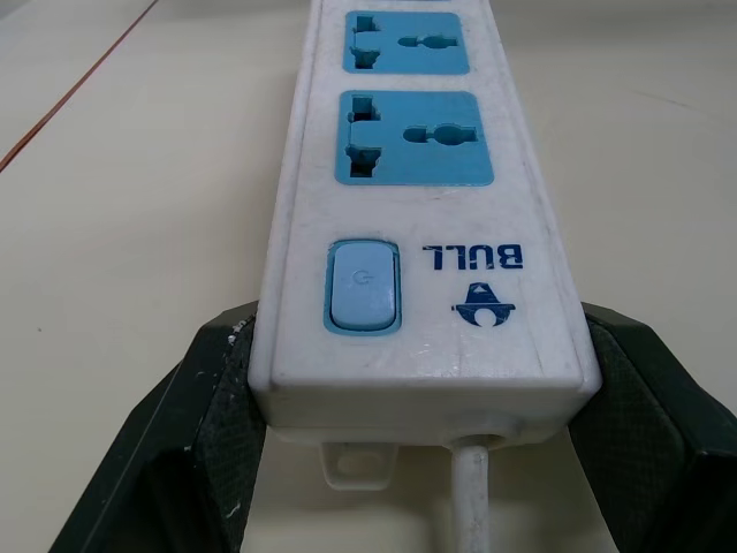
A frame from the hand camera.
Measured from the camera, the white power strip seen at (420, 220) is 3.4 inches away.
The vector from the white power strip seen at (420, 220) to the pale blue switch seen at (363, 285) has a length of 0.7 inches.
In camera coordinates, the pale blue switch seen at (363, 285) has a depth of 3.1 inches.
In this image, the depth of the spot at pixel (465, 154) is roughly 3.8 inches.
The camera is separated from the spot at pixel (495, 194) by 3.6 inches.
As the crow flies, the spot at pixel (506, 74) to the spot at pixel (377, 195) is 2.3 inches.
Looking through the camera, the spot at pixel (531, 272) is about 3.1 inches away.
When the spot at pixel (377, 195) and the spot at pixel (506, 74) are compared by distance to the camera, the closer is the spot at pixel (377, 195).
